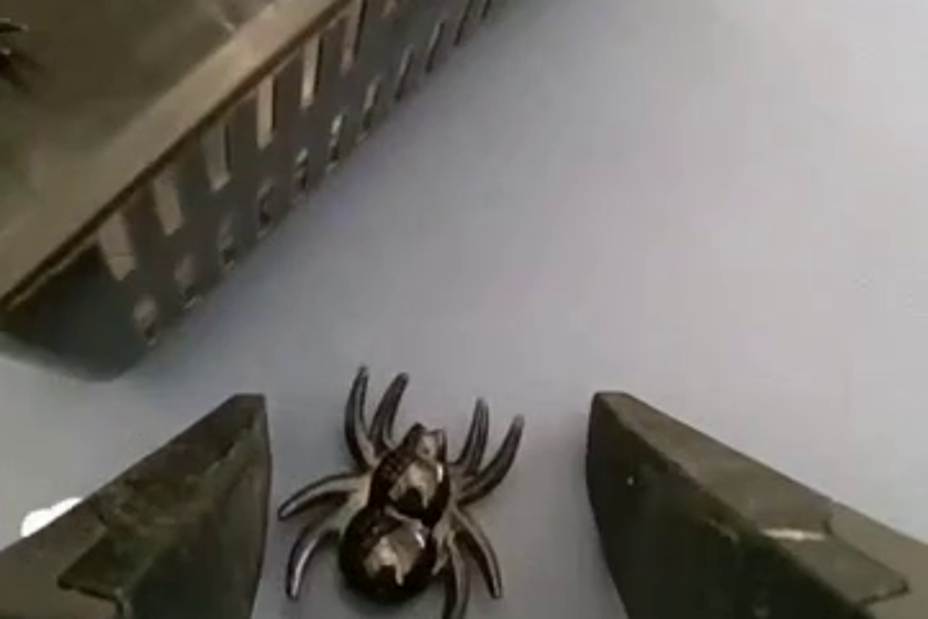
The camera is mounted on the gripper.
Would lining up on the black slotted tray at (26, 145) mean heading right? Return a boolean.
False
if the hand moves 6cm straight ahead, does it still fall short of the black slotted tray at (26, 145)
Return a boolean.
False
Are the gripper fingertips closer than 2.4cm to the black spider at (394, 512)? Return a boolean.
True
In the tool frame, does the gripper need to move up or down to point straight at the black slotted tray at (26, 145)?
Up
